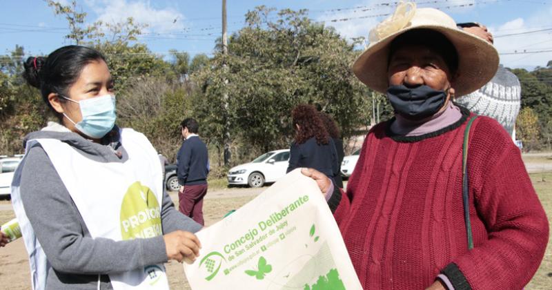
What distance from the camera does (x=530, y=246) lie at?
1467 millimetres

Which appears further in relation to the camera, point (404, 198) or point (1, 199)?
point (1, 199)

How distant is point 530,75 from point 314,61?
48972 millimetres

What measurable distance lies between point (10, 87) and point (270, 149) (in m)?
13.3

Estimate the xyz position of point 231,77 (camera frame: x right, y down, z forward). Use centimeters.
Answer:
(-169, -255, 1798)

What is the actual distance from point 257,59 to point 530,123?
27.3 m

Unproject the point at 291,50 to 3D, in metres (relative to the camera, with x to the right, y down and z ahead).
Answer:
(0.63, -3.88, 19.36)

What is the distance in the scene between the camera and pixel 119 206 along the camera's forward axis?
1.88m

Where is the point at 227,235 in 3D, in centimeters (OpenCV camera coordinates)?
(-19, 36, 187)

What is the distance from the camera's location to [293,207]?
178 cm

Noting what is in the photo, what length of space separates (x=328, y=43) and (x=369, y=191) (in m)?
17.6

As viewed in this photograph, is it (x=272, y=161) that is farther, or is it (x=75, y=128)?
(x=272, y=161)

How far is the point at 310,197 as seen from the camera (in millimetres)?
1771

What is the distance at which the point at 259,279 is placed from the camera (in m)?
1.77

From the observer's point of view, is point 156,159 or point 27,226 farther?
point 156,159

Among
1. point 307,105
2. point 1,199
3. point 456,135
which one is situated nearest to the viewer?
point 456,135

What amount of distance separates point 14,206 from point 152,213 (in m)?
0.54

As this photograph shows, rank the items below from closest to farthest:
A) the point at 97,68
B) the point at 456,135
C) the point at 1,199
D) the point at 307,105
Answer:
the point at 456,135 < the point at 97,68 < the point at 307,105 < the point at 1,199

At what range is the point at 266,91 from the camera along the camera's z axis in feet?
58.2

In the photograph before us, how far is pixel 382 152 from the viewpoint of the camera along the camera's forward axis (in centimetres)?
193

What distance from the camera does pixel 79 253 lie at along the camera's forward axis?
174 centimetres

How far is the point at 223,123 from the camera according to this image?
19.1 metres

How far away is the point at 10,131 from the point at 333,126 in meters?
21.4
